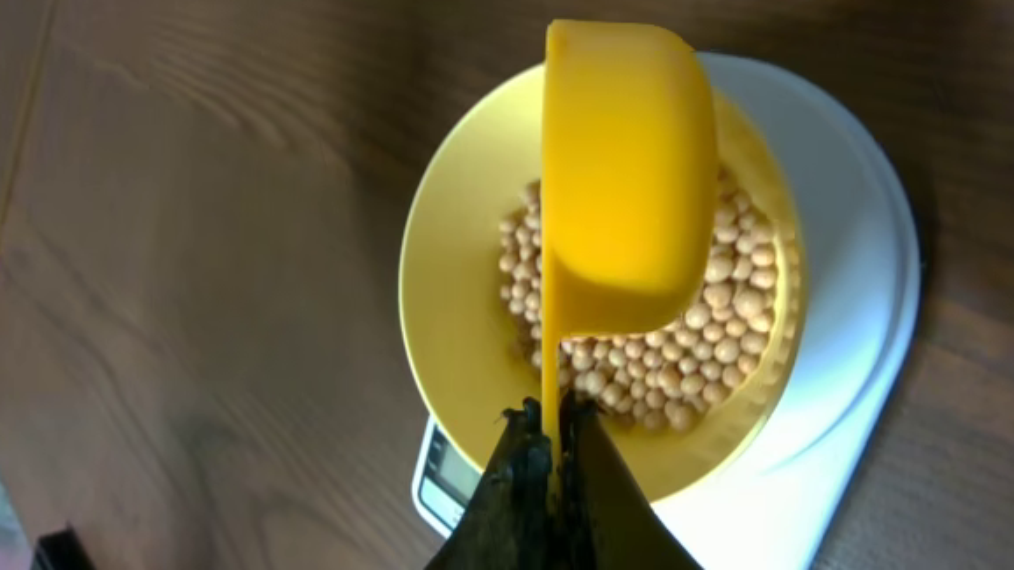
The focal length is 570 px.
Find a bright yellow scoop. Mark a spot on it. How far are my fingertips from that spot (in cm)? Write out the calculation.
Where the fingertips would meet: pixel (535, 461), depth ≈ 9.5 cm
Bright yellow scoop: pixel (628, 167), depth ≈ 9.3 cm
Forward = object depth - fingertip depth = 9.3 - 9.5 = -0.2 cm
Right of the fingertips ≈ 1.5 cm
Down from the fingertips ≈ -4.9 cm
Straight-line distance = √(forward² + right² + down²) = √((-0.2)² + 1.5² + (-4.9)²) = 5.1 cm
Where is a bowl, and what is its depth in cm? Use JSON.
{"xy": [455, 202], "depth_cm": 18.8}
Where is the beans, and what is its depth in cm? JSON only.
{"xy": [735, 306], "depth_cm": 15.8}
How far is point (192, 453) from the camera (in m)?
0.397
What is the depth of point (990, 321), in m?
0.167
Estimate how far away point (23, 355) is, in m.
0.594
